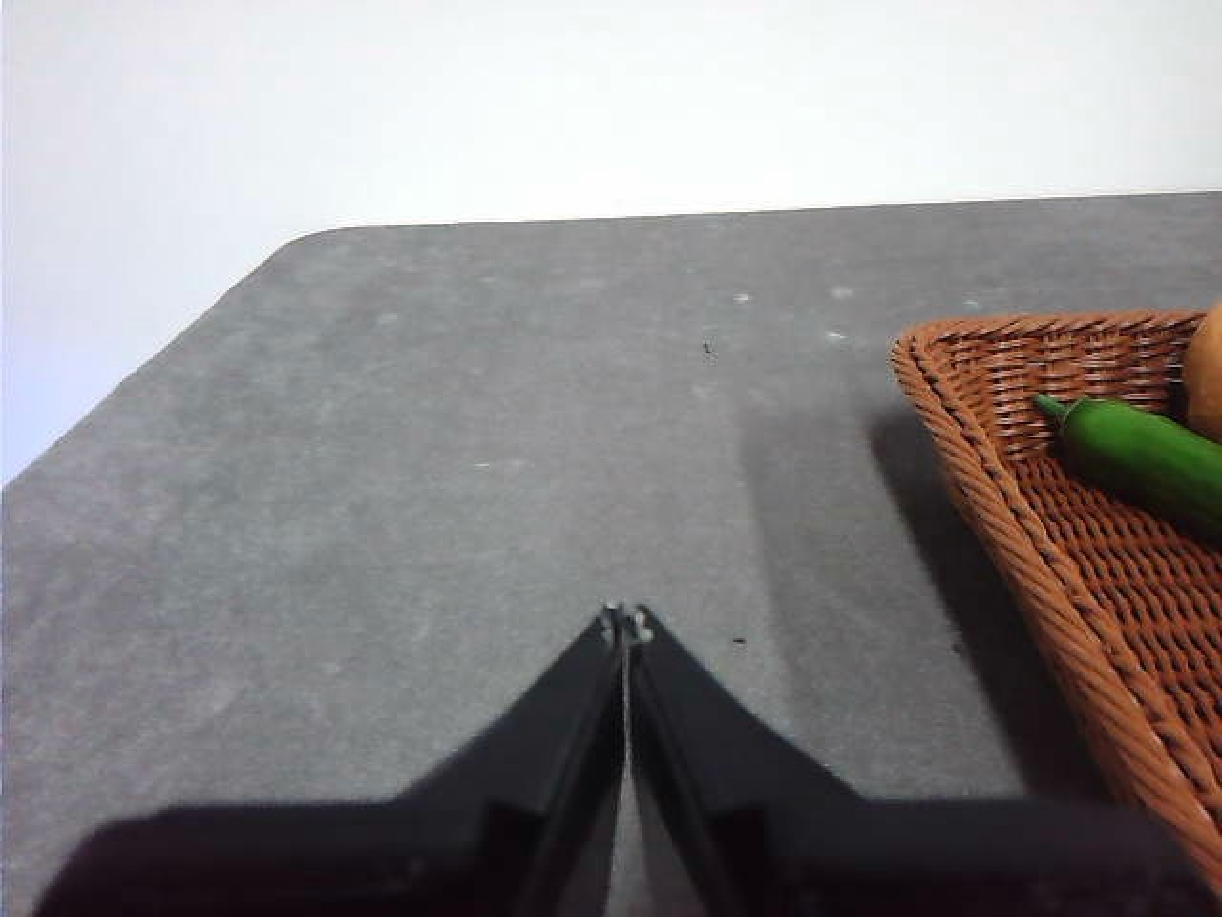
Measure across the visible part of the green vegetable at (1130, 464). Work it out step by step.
Actual span ≈ 3.2 cm
Opposite edges: (1117, 492), (1155, 415)
Span in pixels = √((1155 − 1117)² + (492 − 415)²) = 86 px
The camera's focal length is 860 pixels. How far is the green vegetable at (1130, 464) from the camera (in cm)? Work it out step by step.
Depth = focal length × actual span ÷ span in pixels = 860 × 3.2 ÷ 86 = 32.0 cm
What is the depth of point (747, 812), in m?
0.06
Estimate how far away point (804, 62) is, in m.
0.67
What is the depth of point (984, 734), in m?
0.26
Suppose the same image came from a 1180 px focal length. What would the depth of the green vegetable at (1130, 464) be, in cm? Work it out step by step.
Depth = focal length × actual span ÷ span in pixels = 1180 × 3.2 ÷ 86 = 43.9 cm
